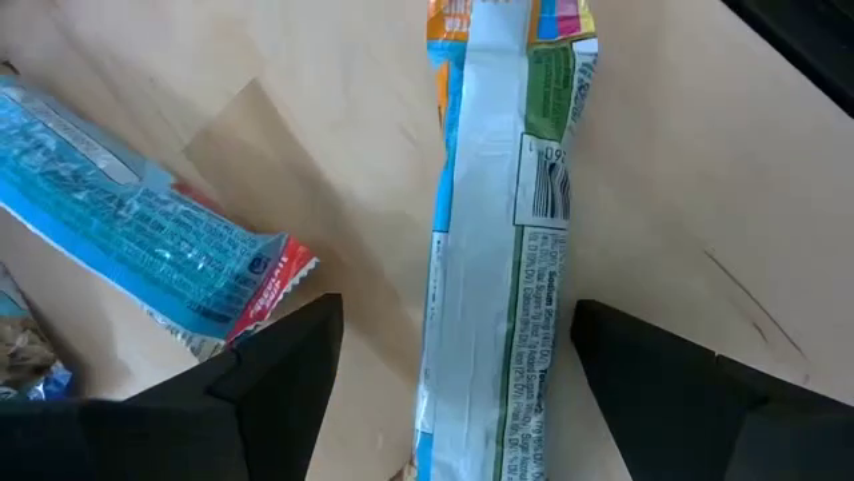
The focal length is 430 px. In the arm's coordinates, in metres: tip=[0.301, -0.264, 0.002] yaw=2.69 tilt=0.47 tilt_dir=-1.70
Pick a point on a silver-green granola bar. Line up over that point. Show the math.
Silver-green granola bar: pixel (495, 282)
Going straight down, the gripper lands at: (470, 319)
Error right in the picture ≈ 0.007 m
Error up in the picture ≈ 0.009 m
Picture right, in the arm's axes = (cos(yaw), sin(yaw)) = (cos(2.69), sin(2.69)) = (-0.900, 0.436)
Picture up, in the arm's axes = (-sin(yaw), cos(yaw)) = (-0.436, -0.900)
Move = error right × picture right + error up × picture up = 0.007 × (-0.900, 0.436) + 0.009 × (-0.436, -0.900) = (-0.010, -0.005) m
New position = tip + move = (0.301, -0.264) + (-0.010, -0.005) = (0.291, -0.269) m
Length of the move = √((-0.010)² + (-0.005)²) = 0.011 m
Lined up to begin with (within 0.02 m)? 0.011 < 0.02, so yes
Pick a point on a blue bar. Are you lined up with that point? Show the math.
Blue bar: pixel (142, 247)
Going straight down, the gripper lands at: (470, 319)
Error right in the picture ≈ -0.085 m
Error up in the picture ≈ 0.019 m
Picture right, in the arm's axes = (cos(yaw), sin(yaw)) = (cos(2.69), sin(2.69)) = (-0.900, 0.436)
Picture up, in the arm's axes = (-sin(yaw), cos(yaw)) = (-0.436, -0.900)
Move = error right × picture right + error up × picture up = -0.085 × (-0.900, 0.436) + 0.019 × (-0.436, -0.900) = (0.068, -0.054) m
New position = tip + move = (0.301, -0.264) + (0.068, -0.054) = (0.369, -0.318) m
Length of the move = √(0.068² + (-0.054)²) = 0.087 m
Lined up (within 0.02 m)? 0.087 ≥ 0.02, so no
